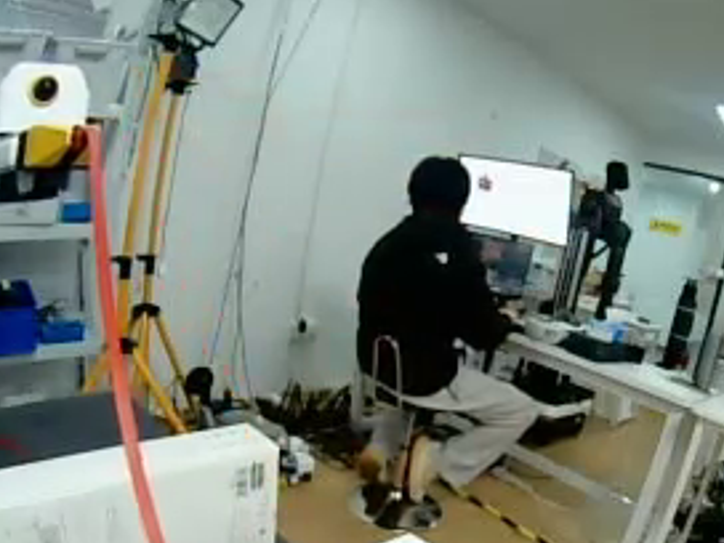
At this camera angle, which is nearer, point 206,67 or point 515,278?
point 206,67

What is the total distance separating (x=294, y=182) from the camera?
118.17 inches

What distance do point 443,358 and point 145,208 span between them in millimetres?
1451

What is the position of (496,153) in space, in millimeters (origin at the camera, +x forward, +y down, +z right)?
(4065, -914, 955)

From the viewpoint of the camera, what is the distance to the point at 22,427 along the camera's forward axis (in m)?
0.665

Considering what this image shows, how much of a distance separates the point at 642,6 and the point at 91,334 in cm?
326.4

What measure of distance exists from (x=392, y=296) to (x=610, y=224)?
74.02 inches

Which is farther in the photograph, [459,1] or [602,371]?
[459,1]

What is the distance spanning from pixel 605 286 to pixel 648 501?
5.953 feet

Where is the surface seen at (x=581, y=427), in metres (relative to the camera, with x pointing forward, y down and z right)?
(3.317, 0.970, 1.414)

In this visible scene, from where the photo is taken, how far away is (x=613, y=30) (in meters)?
3.283

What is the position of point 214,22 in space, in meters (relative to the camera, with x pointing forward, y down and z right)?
(1.884, -0.941, -0.556)

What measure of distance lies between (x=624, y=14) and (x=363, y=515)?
3.179 meters

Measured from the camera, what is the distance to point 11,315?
5.292 feet

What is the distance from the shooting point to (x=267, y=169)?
2.877m

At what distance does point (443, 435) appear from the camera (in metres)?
2.146

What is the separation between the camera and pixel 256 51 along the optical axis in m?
2.705

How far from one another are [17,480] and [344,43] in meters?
3.062

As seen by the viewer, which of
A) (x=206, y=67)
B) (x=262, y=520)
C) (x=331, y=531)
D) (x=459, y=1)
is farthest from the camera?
(x=459, y=1)

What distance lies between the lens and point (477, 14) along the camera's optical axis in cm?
369.2

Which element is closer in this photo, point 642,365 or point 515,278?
point 642,365

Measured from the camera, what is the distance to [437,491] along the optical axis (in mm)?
2241

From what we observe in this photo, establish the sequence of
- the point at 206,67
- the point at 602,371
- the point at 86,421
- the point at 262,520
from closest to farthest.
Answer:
the point at 262,520, the point at 86,421, the point at 602,371, the point at 206,67
